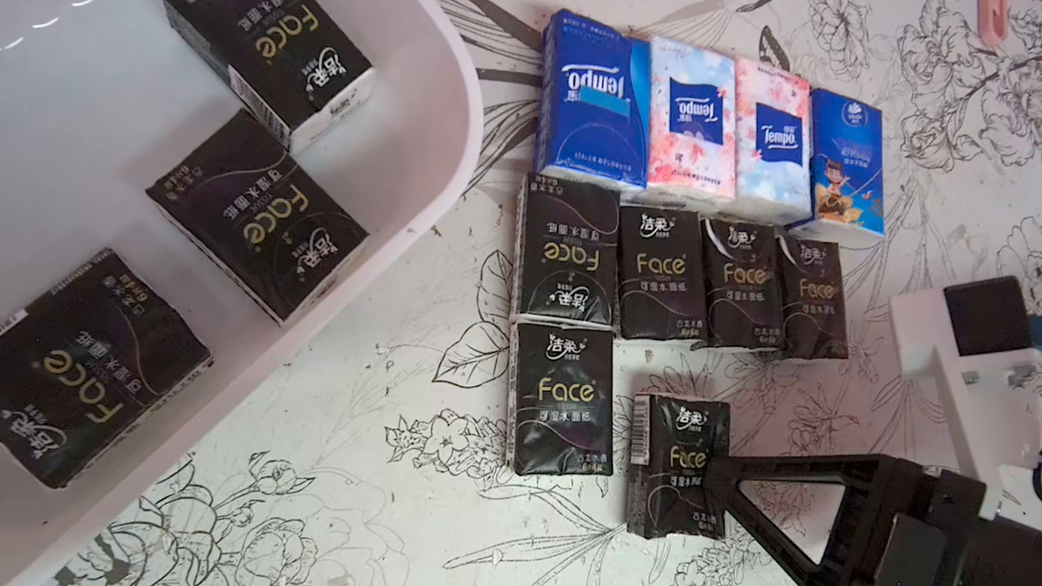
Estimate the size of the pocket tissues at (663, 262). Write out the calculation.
Actual size ≈ 6.1 cm
Opposite edges: (662, 341), (664, 208)
Size in pixels = √((664 − 662)² + (341 − 208)²) = 133 px
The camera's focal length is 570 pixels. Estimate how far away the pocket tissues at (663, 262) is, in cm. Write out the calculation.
Depth = focal length × actual size / size in pixels = 570 × 6.1 / 133 = 26.1 cm
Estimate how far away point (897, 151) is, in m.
0.373
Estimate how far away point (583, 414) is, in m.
0.251
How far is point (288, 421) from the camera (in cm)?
23.0
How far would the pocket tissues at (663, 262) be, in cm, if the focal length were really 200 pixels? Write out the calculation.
Depth = focal length × actual size / size in pixels = 200 × 6.1 / 133 = 9.2 cm
